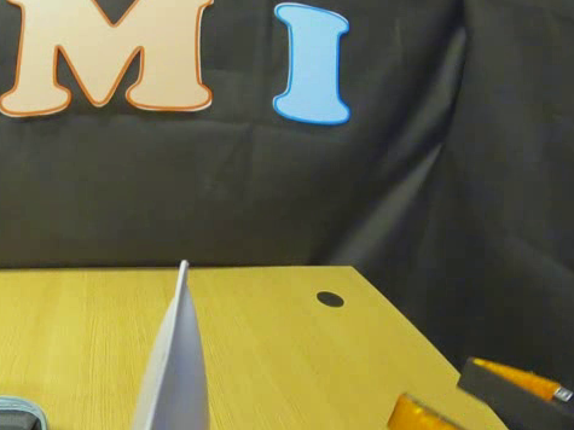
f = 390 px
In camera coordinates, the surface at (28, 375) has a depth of 361 mm.
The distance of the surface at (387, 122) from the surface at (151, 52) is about 503 mm.
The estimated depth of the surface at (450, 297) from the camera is 1021 mm.
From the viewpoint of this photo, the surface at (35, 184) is 548 mm away.
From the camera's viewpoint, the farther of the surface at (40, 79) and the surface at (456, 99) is the surface at (456, 99).
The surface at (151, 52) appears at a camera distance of 557 mm.
